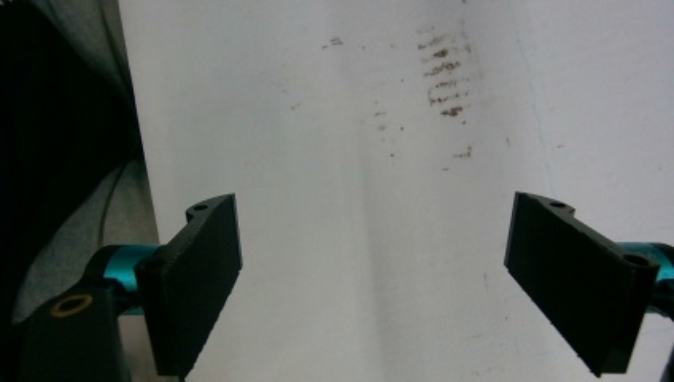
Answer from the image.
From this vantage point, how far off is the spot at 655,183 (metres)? 0.252m.
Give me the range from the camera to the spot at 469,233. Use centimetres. 25.7cm.
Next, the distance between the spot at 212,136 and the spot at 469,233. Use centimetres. 21.0cm.
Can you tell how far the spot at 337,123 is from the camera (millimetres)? 266mm.
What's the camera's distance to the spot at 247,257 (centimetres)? 26.1cm.
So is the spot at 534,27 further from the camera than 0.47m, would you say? No.
